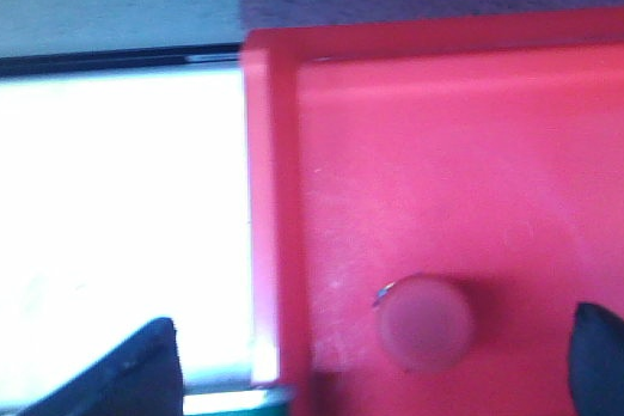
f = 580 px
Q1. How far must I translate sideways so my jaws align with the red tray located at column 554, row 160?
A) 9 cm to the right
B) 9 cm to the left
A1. A

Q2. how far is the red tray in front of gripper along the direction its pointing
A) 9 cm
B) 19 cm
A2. B

